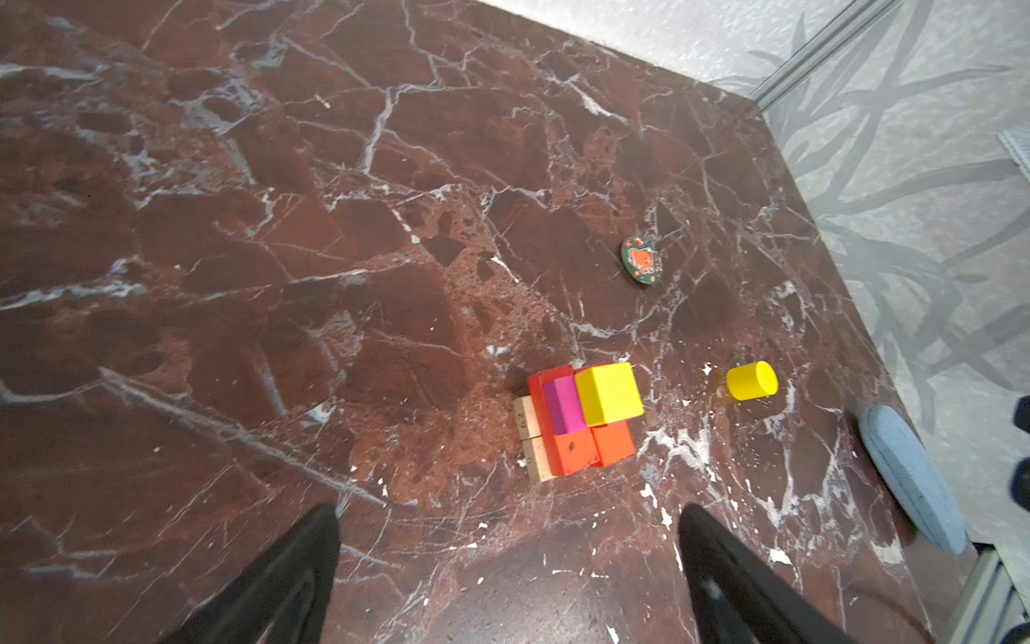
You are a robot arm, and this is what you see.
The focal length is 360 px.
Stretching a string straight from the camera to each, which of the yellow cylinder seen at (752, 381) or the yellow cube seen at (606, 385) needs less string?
The yellow cube

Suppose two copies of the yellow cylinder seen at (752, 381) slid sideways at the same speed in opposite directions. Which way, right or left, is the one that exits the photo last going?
Left

